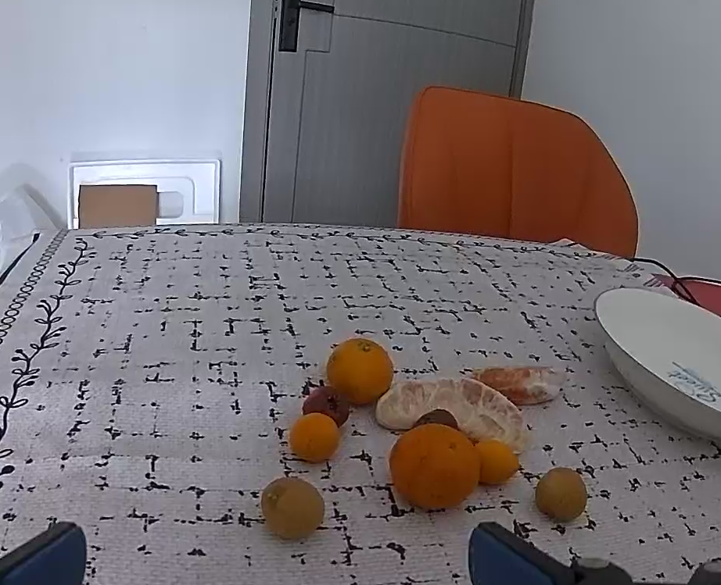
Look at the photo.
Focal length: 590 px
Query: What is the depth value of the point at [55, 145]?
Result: 1538 millimetres
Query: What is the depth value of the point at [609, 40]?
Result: 1358 millimetres
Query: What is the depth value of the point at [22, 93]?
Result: 1443 millimetres
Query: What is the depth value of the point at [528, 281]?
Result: 542 millimetres
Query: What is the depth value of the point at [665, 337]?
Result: 463 millimetres
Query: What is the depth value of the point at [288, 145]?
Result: 1719 millimetres
